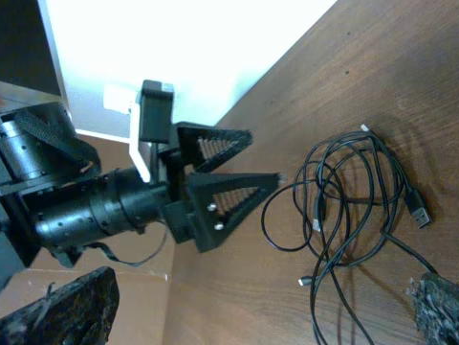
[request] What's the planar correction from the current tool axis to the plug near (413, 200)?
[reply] 11.7 cm to the right, 5.6 cm down
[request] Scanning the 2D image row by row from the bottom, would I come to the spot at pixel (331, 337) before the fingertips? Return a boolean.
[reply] True
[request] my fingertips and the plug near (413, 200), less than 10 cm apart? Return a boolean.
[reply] False
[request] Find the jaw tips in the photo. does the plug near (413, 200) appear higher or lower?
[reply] Higher
